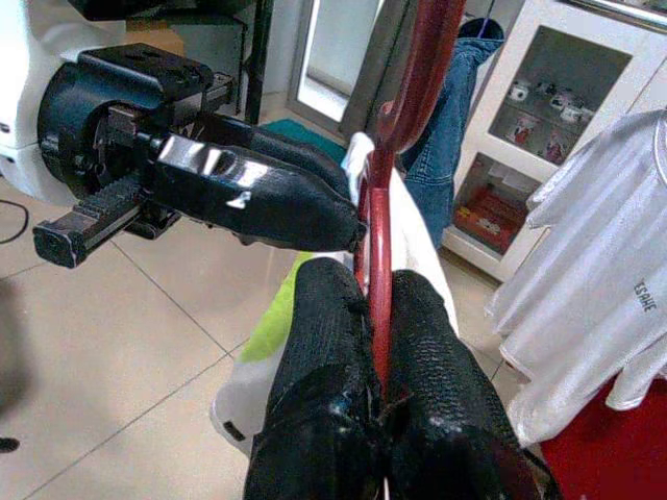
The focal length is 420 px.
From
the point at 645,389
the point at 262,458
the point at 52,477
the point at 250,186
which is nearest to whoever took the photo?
the point at 262,458

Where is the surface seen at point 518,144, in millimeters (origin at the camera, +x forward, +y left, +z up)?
(1289, -576, 316)

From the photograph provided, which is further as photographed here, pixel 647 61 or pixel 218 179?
pixel 647 61

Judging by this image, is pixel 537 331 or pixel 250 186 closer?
pixel 250 186

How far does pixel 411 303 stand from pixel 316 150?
0.090m

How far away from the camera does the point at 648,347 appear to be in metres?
0.567

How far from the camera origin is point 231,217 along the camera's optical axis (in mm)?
127

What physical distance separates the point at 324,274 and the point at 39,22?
0.368 ft

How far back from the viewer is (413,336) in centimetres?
6.9

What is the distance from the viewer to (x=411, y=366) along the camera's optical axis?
6.4cm

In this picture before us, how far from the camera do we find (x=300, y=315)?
0.077 metres

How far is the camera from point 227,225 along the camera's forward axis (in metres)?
0.128

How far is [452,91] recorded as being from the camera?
1.991 ft

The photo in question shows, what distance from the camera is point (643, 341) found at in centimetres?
57.1

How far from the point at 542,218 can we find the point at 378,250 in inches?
31.25

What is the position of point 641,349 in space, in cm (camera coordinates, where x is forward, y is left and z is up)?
(57.3, -42.5, -14.0)

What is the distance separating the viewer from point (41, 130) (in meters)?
0.128

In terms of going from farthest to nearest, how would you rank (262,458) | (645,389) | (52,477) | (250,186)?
(52,477) → (645,389) → (250,186) → (262,458)

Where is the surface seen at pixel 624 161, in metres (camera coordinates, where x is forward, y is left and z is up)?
(0.638, -0.449, 0.130)

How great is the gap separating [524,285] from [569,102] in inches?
27.33

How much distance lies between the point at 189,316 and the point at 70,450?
396 mm

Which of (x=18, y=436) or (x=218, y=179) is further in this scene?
(x=18, y=436)

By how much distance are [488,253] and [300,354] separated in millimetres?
1429
